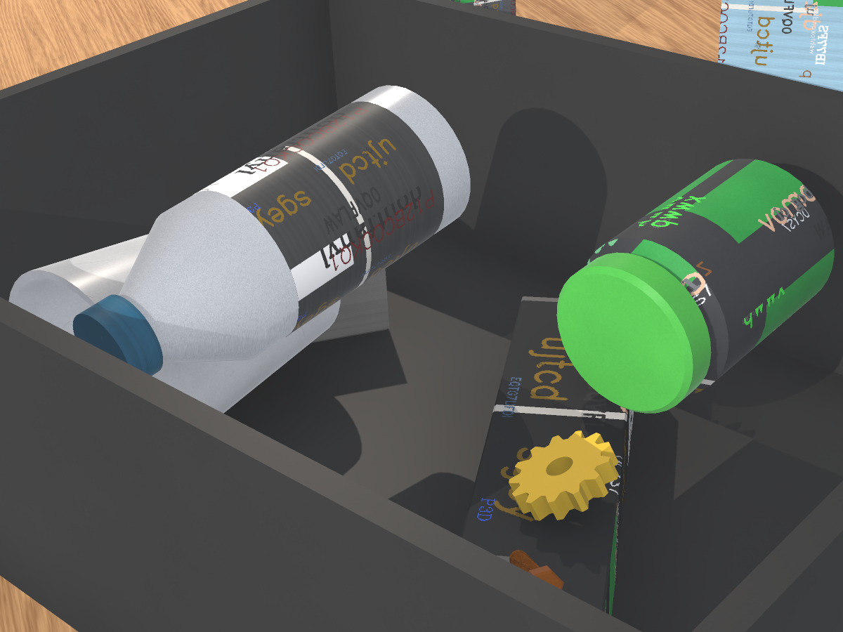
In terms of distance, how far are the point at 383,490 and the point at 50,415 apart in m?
0.150

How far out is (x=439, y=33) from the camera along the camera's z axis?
2.174ft

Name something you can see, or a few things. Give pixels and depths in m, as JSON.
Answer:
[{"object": "gear", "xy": [564, 475], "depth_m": 0.458}, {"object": "bottle", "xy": [285, 235], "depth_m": 0.480}]

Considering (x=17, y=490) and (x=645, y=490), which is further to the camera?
(x=645, y=490)

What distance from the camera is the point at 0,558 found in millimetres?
503

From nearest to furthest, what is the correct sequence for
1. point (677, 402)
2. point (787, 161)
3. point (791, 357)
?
point (677, 402)
point (787, 161)
point (791, 357)

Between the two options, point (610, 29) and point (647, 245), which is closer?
point (647, 245)

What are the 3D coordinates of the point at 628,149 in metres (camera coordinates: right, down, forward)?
(0.089, -0.071, 0.616)

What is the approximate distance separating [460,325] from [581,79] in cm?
11.9

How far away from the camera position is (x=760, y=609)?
30.4 centimetres

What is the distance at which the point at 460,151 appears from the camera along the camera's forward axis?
0.528 meters

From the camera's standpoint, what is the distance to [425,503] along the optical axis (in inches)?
20.84

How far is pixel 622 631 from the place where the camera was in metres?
0.300

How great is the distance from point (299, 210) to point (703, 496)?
0.181 meters

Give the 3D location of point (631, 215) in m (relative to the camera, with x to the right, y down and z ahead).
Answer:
(0.092, -0.044, 0.630)

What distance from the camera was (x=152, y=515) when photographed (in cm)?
41.0

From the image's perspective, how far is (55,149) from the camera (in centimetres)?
60.9

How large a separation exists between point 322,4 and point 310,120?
5.8cm
